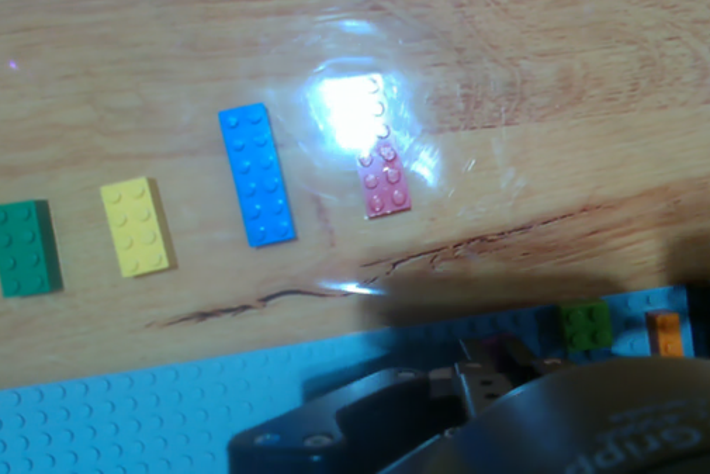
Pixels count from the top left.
Dragging a cursor across the photo from the left edge to the right edge, which would it pass first, the yellow brick seen at (135,215) or the blue brick seen at (263,201)? the yellow brick
Suppose the yellow brick seen at (135,215) slid a tiny bit left within the picture. Would its on-screen distance from the blue brick seen at (263,201) grow? yes
